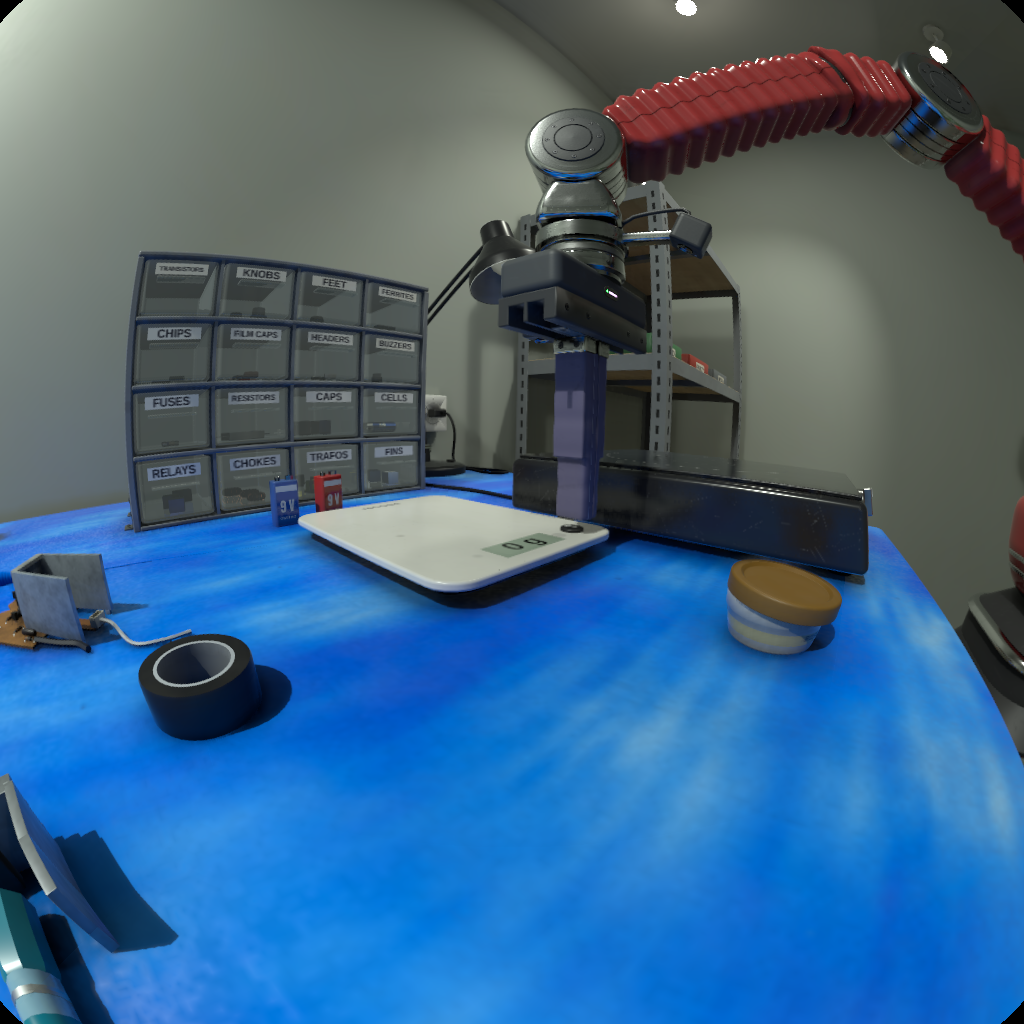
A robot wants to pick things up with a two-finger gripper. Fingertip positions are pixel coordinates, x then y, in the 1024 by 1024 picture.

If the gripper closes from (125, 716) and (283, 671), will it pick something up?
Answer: Yes

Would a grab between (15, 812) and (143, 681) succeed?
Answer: No

